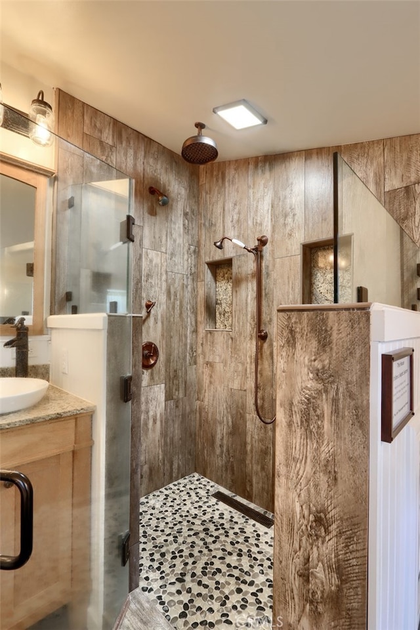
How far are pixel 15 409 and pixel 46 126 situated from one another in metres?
1.54

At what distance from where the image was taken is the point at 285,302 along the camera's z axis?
7.80 ft

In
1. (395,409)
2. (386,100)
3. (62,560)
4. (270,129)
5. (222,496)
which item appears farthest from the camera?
(222,496)

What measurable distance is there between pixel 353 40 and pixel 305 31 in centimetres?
22

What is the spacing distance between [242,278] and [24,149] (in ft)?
5.42

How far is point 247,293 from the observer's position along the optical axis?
2.56 m

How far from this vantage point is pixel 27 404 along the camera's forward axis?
1.27m

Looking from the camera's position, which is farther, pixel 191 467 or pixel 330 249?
pixel 191 467

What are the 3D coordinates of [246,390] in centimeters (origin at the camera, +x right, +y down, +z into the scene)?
(29, 60, 256)

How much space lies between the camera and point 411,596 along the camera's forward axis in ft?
3.95

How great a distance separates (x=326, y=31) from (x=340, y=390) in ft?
5.01

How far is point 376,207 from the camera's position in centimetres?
129

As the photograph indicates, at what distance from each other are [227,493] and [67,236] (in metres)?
2.24

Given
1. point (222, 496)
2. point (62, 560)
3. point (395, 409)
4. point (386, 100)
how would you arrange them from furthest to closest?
point (222, 496)
point (386, 100)
point (62, 560)
point (395, 409)

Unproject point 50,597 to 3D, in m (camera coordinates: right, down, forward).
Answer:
(-0.66, 1.16, 1.33)

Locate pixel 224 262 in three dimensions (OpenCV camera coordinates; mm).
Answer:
(125, -467, 2852)

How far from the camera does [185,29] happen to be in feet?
4.67

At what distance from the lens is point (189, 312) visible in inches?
114

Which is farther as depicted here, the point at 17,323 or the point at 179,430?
the point at 179,430

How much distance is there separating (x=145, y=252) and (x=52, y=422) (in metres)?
1.49

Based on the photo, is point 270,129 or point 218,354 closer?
point 270,129

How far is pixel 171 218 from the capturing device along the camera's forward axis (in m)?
2.70

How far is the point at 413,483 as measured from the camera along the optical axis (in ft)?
4.09
